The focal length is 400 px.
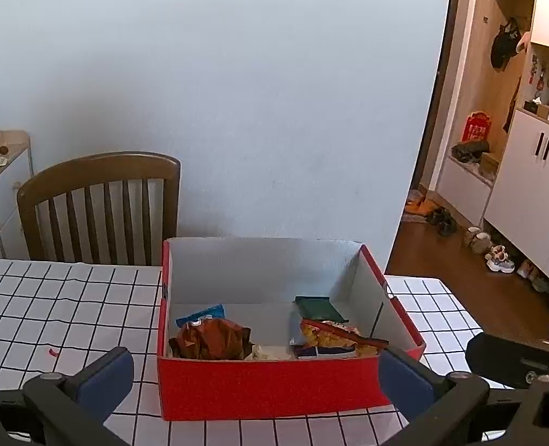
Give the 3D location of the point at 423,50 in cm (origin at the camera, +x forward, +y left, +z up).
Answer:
(118.2, -49.1, 57.3)

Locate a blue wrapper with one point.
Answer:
[210, 312]

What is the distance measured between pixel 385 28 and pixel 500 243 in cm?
194.0

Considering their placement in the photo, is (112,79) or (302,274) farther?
(112,79)

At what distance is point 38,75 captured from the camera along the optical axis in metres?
1.00

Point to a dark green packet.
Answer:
[317,308]

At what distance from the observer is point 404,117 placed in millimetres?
1293

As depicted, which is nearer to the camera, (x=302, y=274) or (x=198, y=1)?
(x=302, y=274)

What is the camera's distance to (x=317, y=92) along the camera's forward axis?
3.944ft

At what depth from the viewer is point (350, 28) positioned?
111.6cm

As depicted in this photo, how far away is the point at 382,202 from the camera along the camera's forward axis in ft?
4.74

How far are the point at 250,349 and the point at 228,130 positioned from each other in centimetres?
88.4

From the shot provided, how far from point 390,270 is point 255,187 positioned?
121.3 cm

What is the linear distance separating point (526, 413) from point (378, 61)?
4.180 ft

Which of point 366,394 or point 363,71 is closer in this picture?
point 366,394

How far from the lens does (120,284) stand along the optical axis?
1.941 ft

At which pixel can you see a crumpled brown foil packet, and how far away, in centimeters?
[209,338], 41.7 centimeters

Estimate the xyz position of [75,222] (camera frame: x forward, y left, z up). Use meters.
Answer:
(0.997, 0.534, 0.009)

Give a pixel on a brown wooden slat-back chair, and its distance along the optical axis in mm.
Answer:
(99, 202), 1050 mm

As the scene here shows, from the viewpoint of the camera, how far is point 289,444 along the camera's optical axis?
0.39 meters

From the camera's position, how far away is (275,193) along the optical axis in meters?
1.35
